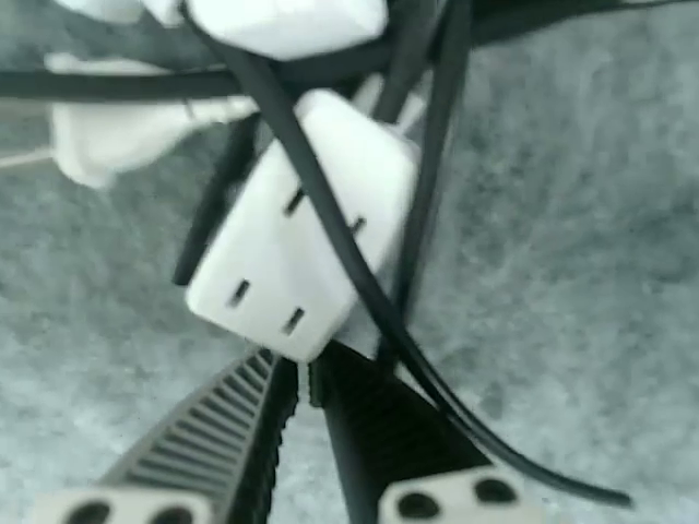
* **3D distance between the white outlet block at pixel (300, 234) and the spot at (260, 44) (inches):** 1.2
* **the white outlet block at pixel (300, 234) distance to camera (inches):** 3.5
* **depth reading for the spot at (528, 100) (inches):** 3.8
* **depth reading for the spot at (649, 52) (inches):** 3.7
